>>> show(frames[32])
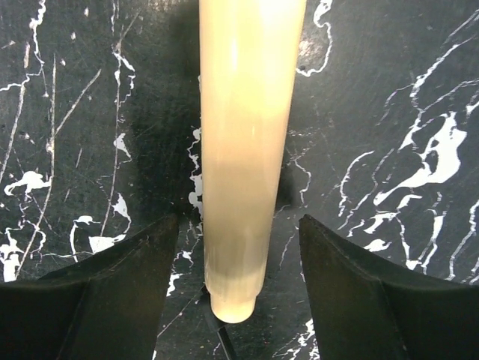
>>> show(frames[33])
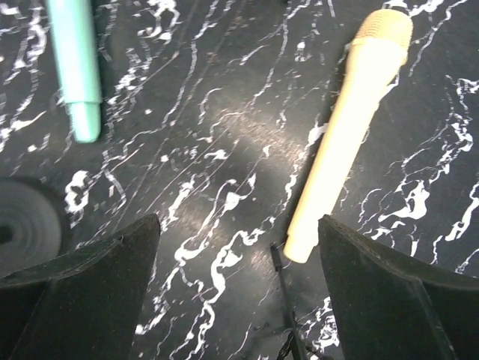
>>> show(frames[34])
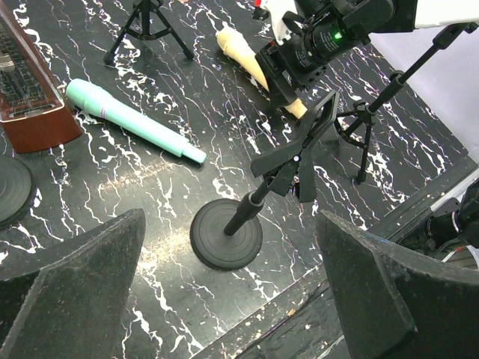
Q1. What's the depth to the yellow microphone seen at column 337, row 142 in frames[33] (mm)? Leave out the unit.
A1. 263

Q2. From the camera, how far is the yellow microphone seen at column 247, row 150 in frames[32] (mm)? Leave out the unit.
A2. 108

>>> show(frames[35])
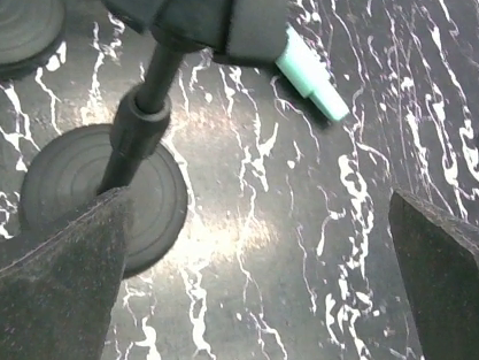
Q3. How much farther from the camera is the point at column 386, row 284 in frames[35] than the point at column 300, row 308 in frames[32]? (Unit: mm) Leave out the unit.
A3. 188

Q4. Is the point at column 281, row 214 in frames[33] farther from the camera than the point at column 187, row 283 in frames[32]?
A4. yep

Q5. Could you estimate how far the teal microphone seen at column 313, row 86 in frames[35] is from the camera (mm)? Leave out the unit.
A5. 395

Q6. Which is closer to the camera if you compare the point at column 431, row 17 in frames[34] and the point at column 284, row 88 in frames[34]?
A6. point at column 431, row 17 in frames[34]

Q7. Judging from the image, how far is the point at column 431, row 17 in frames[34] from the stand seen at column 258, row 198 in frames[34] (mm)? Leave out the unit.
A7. 274

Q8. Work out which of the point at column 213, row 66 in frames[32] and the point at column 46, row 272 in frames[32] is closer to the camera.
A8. point at column 213, row 66 in frames[32]

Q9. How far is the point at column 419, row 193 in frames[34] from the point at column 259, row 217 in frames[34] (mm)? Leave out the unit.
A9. 350

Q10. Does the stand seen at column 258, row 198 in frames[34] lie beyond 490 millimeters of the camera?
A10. nope

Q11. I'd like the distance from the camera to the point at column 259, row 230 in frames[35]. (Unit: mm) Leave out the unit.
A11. 358

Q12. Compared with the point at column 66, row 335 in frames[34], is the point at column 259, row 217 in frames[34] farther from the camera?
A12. yep

